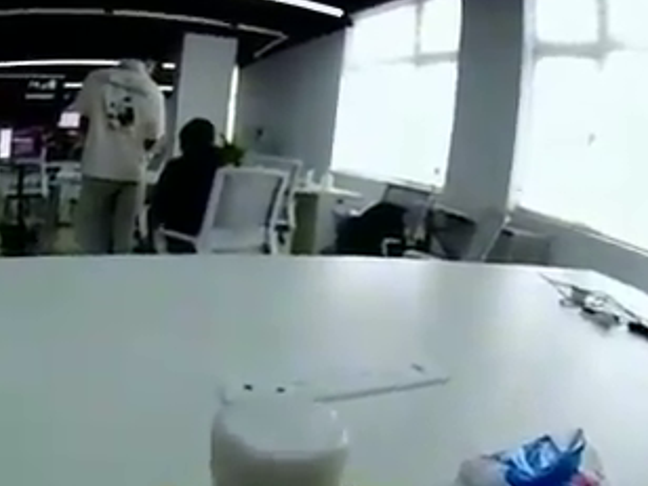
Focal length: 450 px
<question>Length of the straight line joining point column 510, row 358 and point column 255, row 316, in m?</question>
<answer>My estimate is 0.399 m.</answer>
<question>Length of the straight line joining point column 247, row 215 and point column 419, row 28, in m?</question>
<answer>My estimate is 2.650 m.</answer>
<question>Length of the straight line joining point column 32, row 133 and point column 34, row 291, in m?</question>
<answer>My estimate is 2.730 m.</answer>
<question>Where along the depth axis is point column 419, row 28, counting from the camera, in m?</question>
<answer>Estimated at 3.580 m.</answer>
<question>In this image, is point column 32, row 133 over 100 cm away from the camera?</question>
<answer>Yes</answer>
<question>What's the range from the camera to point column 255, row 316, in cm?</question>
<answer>That's 65.0 cm.</answer>
